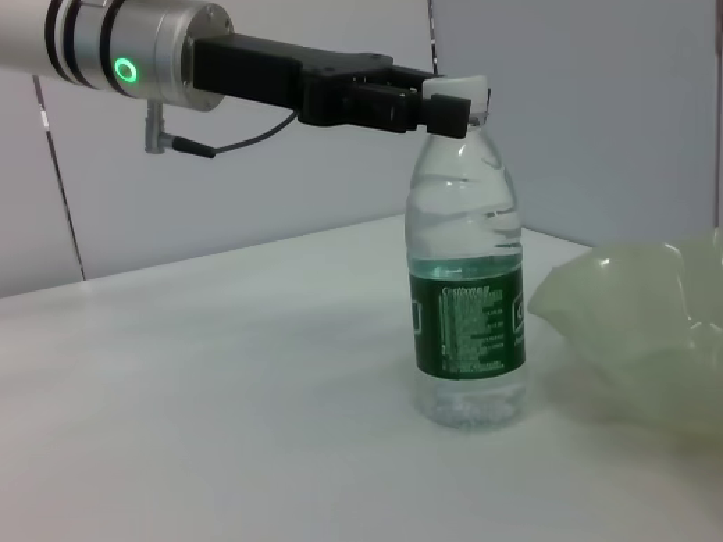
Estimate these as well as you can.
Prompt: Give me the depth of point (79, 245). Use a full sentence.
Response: Seen from the camera, point (79, 245) lies at a depth of 83 centimeters.

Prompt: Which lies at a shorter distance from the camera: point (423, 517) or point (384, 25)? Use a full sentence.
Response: Weighing point (423, 517) against point (384, 25) for camera distance, the nearer is point (423, 517).

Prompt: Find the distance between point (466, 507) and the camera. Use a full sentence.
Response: From the lens, point (466, 507) is about 37 centimeters away.

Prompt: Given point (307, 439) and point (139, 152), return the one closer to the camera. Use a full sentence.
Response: Depth-wise, of point (307, 439) and point (139, 152), the nearer is point (307, 439).

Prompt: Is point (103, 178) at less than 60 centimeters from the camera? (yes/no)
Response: no

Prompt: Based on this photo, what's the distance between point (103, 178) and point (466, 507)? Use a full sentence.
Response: Point (103, 178) and point (466, 507) sit about 57 centimeters from each other.

